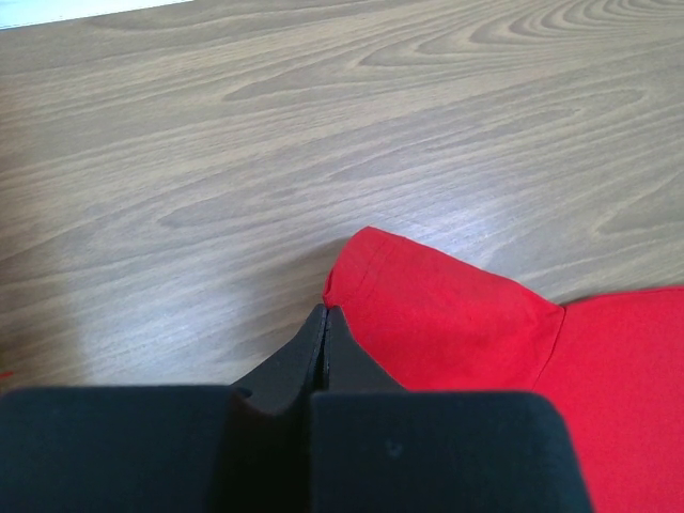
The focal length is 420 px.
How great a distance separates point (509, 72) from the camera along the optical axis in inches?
12.58

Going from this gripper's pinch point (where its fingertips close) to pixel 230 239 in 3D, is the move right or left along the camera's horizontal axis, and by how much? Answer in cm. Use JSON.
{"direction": "left", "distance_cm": 6.8}

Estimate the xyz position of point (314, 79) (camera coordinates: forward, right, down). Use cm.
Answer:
(28.9, -2.1, -12.6)

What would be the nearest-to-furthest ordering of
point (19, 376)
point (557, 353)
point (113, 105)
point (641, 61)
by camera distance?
point (19, 376) < point (113, 105) < point (557, 353) < point (641, 61)

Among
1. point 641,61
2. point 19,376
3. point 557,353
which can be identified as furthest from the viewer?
point 641,61

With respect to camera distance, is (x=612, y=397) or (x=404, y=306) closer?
(x=404, y=306)

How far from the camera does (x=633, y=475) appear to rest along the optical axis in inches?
12.04

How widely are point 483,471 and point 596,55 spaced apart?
406mm

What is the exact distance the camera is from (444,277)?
283 mm

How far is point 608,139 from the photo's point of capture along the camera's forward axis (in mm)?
332

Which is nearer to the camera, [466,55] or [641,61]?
[466,55]

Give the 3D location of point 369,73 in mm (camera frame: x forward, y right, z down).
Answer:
(298, 17, -134)

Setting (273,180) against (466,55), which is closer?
(273,180)

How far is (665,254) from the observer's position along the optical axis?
1.093 ft

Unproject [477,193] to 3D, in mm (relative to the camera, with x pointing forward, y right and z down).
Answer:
(306, 97, -50)

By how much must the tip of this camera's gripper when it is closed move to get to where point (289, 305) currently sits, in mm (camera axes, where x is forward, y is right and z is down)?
(125, -30, 10)

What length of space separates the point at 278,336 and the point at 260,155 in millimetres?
120

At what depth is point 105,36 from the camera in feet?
0.870

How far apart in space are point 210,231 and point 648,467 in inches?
14.15

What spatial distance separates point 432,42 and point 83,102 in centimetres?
24.2

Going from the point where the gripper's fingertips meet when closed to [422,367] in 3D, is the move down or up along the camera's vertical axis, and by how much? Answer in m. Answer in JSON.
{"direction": "down", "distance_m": 0.051}

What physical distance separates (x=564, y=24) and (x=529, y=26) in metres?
0.032

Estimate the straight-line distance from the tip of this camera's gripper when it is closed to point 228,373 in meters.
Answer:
0.143

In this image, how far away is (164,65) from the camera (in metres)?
0.271

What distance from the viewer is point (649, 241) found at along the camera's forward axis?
0.331 metres

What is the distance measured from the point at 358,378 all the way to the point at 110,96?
0.268 metres

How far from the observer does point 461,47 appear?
0.313m
